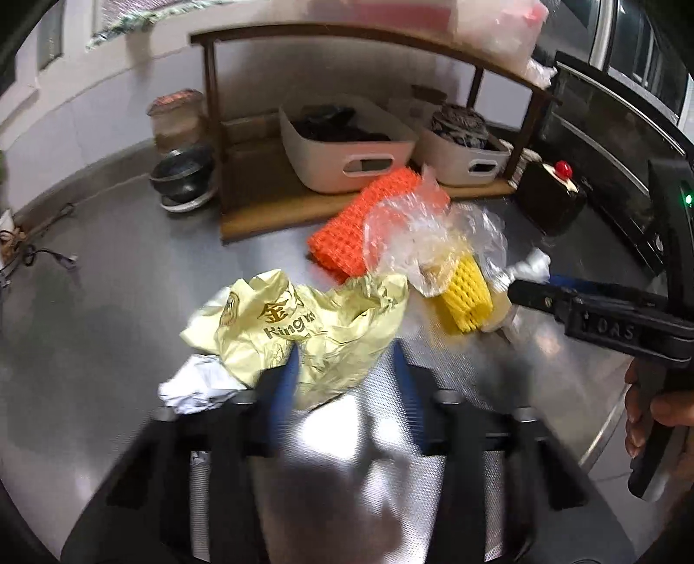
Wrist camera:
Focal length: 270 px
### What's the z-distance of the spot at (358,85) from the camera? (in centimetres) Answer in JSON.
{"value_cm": 36.7}

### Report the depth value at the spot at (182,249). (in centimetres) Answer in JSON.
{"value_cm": 22.7}

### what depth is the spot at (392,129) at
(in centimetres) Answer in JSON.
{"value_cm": 31.0}

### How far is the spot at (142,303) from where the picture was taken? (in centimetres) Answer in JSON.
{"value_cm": 18.4}

